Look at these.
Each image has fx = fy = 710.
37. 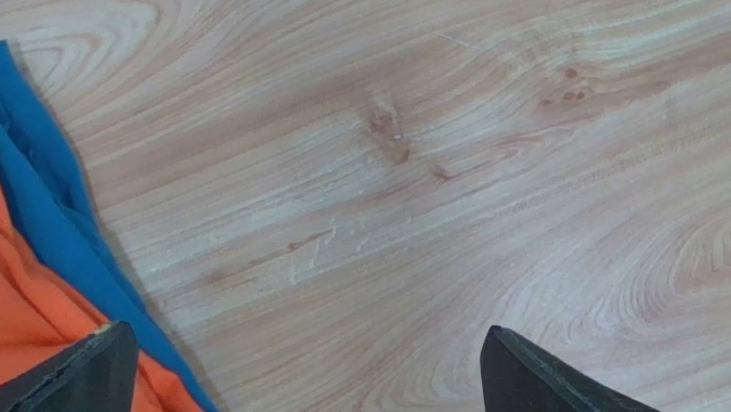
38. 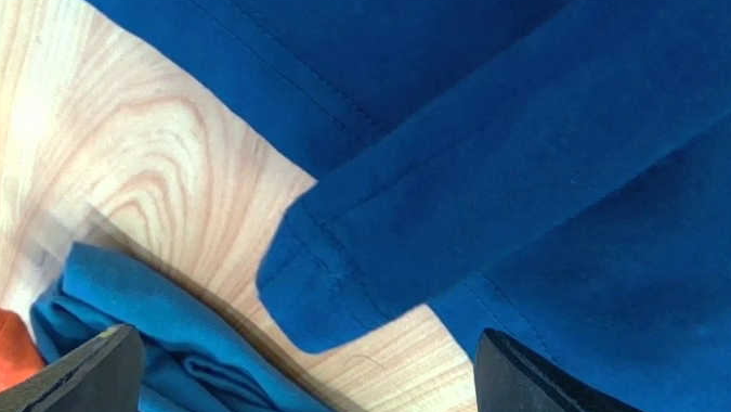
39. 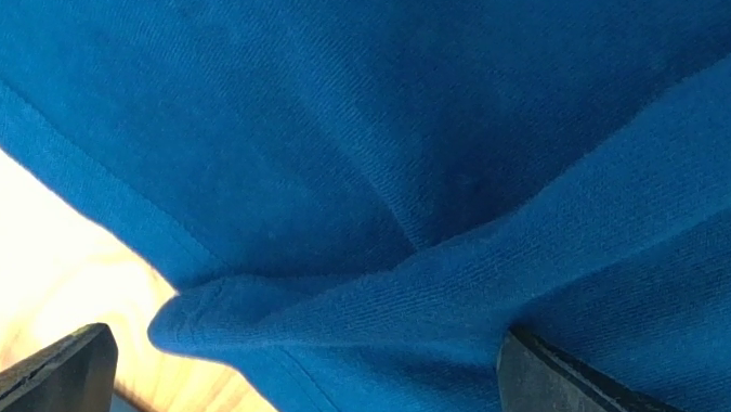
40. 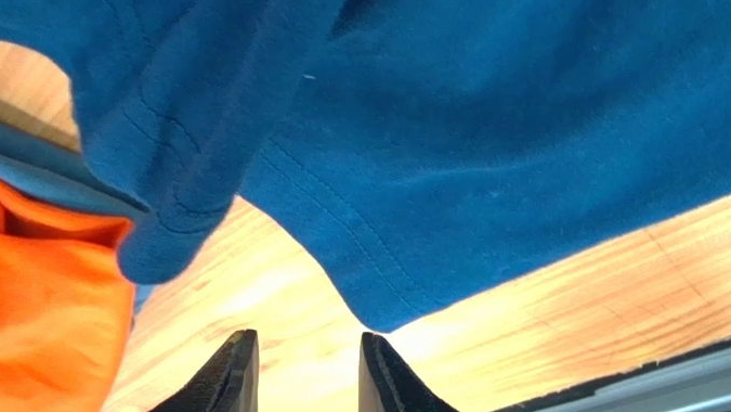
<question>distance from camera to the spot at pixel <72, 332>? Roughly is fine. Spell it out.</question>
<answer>twenty centimetres</answer>
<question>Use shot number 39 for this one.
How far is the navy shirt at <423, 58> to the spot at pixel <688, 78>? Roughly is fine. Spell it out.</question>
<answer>four centimetres</answer>
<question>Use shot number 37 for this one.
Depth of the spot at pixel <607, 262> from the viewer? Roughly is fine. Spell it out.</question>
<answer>thirty-four centimetres</answer>
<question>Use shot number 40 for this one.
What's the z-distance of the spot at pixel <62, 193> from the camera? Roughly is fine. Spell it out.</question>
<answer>nineteen centimetres</answer>
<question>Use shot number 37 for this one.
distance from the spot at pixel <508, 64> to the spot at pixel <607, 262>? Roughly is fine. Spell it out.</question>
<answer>ten centimetres</answer>
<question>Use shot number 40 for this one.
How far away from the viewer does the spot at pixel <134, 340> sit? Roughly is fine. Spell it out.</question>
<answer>twenty-seven centimetres</answer>
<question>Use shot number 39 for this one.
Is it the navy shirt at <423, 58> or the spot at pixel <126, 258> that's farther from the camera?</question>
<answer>the spot at pixel <126, 258></answer>
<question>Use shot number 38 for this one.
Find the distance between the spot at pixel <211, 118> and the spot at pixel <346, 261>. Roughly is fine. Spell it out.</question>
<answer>six centimetres</answer>
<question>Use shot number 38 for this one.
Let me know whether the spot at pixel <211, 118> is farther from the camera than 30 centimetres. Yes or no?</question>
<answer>no</answer>
